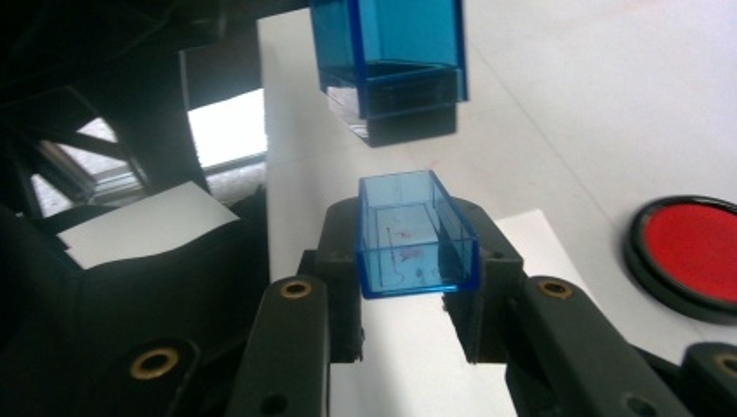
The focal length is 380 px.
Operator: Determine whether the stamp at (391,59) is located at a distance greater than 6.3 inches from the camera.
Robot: No.
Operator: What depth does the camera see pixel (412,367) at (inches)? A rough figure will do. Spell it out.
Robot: Seven inches.
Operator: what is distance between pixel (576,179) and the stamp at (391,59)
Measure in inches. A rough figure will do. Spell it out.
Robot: Eight inches.
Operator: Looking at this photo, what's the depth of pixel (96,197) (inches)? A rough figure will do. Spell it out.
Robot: Forty-six inches.
